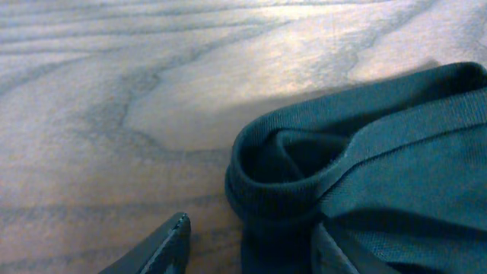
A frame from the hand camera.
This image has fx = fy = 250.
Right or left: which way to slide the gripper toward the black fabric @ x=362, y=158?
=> right
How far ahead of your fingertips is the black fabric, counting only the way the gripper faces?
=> 0.6 in
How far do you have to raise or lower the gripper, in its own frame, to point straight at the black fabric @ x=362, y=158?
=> up by 0.8 in
